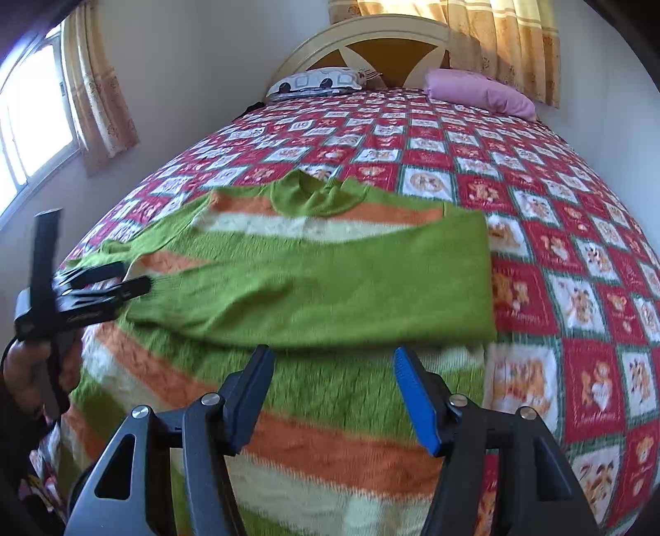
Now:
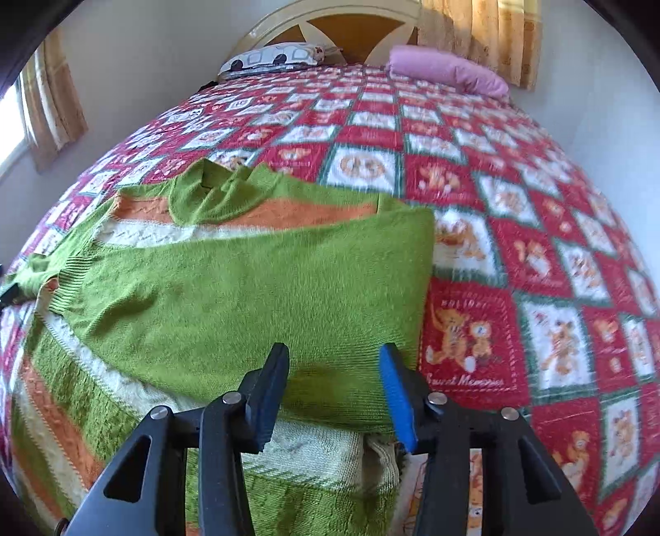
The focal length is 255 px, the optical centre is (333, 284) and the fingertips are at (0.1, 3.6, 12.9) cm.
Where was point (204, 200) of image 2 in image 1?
[308, 200]
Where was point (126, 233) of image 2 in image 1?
[232, 222]
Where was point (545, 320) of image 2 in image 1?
[566, 286]
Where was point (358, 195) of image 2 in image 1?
[428, 203]
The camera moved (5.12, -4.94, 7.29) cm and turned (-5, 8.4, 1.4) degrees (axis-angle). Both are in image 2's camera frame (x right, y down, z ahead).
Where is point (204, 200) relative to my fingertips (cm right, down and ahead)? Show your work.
In image 1: (308, 200)
Lens distortion: too large to triangulate
Estimated depth ≈ 22.4 cm
Right of the camera ≈ -13.1 cm
Down from the camera ≈ -8.5 cm
Offset = (right, down, depth) - fingertips = (-13.1, -8.5, 22.4) - (0.1, 3.6, 12.9) = (-13.2, -12.1, 9.5) cm
Between the fingers? no
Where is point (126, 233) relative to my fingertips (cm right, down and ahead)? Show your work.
In image 1: (232, 222)
Lens distortion: too large to triangulate
Estimated depth ≈ 21.0 cm
Right of the camera ≈ -23.1 cm
Down from the camera ≈ -5.7 cm
Offset = (right, down, depth) - fingertips = (-23.1, -5.7, 21.0) - (0.1, 3.6, 12.9) = (-23.2, -9.3, 8.1) cm
Between the fingers? no
